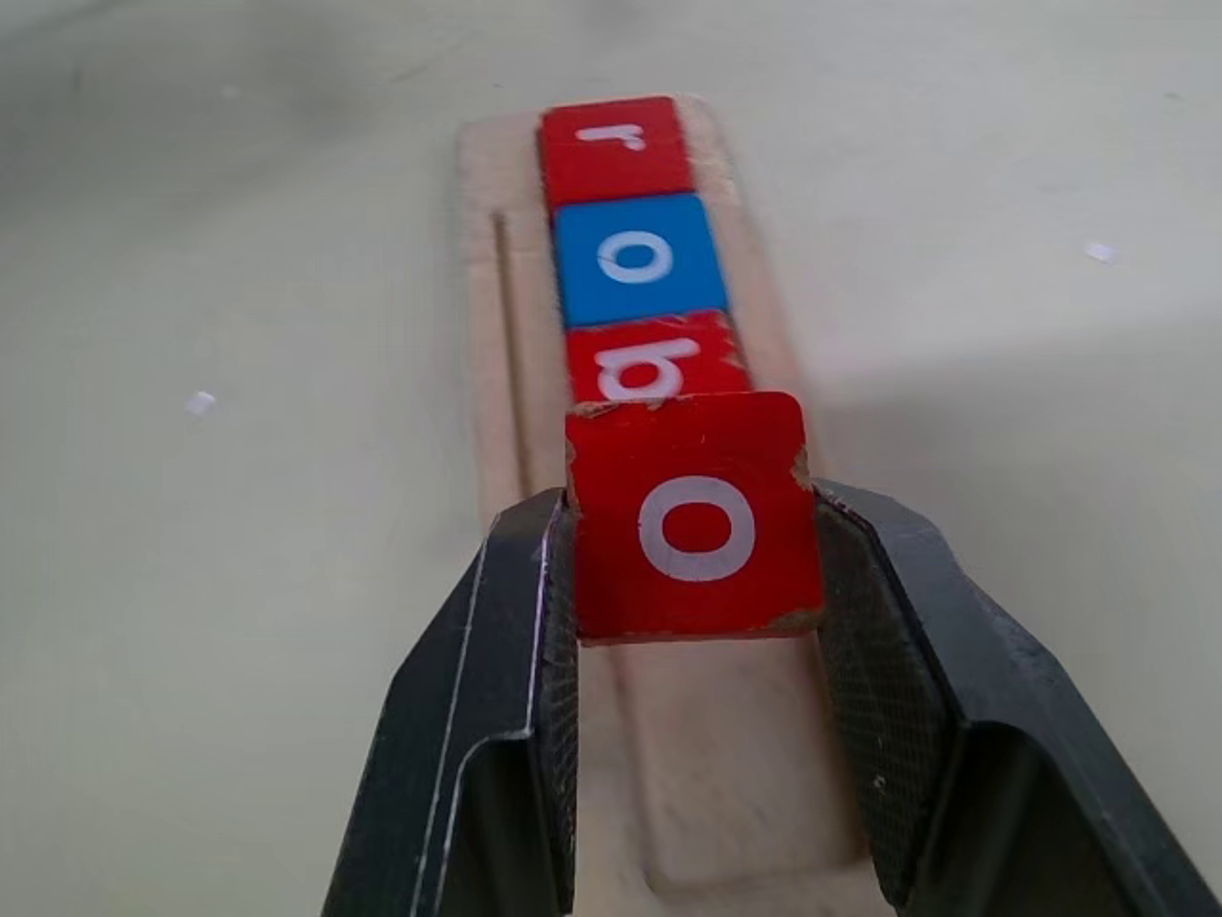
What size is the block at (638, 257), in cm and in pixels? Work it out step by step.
Actual size ≈ 3.1 cm
Edge pixels: (560, 268), (715, 248)
Size in the image = sqrt((715 - 560)^2 + (268 - 248)^2) = 156 px
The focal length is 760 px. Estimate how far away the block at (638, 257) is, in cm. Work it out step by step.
Depth = focal length * actual size / size in the image = 760 * 3.1 / 156 = 15.1 cm
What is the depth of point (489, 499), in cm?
13.2
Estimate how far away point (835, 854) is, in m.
0.106
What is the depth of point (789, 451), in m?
0.094
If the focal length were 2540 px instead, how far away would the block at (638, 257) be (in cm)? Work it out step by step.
Depth = focal length * actual size / size in the image = 2540 * 3.1 / 156 = 50.5 cm
